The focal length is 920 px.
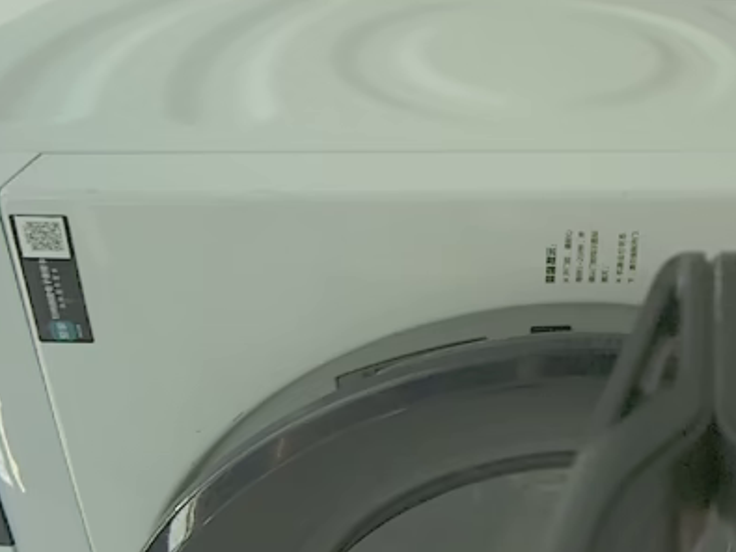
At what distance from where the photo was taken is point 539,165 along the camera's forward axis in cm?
43.4

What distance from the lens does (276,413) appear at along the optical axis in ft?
1.574

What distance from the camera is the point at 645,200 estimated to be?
0.406 meters

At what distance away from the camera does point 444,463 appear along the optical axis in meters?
0.459

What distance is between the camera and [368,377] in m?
0.458

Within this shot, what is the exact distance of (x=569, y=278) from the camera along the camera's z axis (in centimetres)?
42.7

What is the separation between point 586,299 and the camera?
426 mm

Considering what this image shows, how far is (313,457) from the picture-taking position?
45.8cm

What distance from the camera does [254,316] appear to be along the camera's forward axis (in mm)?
472
